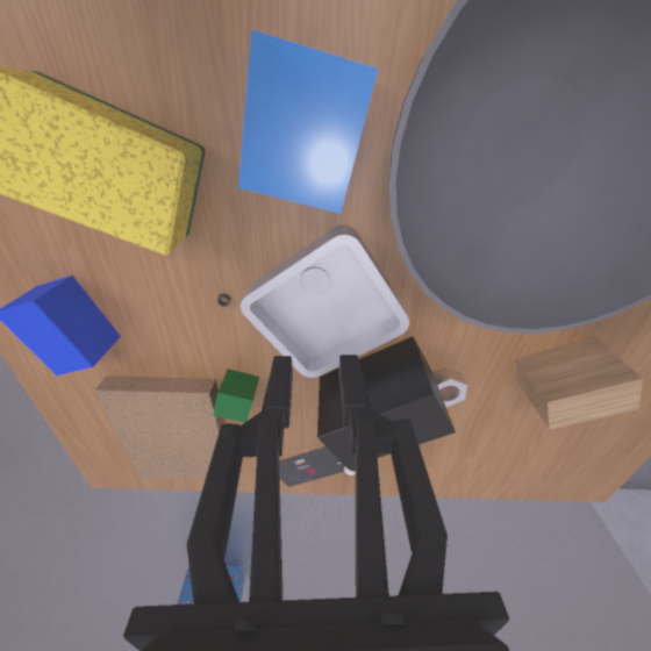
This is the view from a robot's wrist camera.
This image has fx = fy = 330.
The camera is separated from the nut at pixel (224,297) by 262 millimeters.
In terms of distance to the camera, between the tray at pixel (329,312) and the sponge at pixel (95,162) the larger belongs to the tray.
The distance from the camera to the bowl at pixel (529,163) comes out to 207 millimeters.
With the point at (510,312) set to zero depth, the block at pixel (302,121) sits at -57 millimeters.
